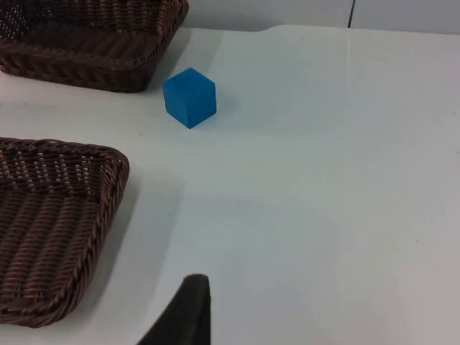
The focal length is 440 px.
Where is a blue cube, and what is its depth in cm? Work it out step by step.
Location: (190, 97)
Opposite edges: (178, 73), (203, 121)
Span in the image = √((203 - 178)² + (121 - 73)²) = 54 px
True span ≈ 6.8 cm
Distance from the camera = focal length · true span / span in the image = 440 · 6.8 / 54 = 55.4 cm
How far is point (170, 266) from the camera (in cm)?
43.9
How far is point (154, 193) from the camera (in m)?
0.502
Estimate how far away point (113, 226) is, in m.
0.474
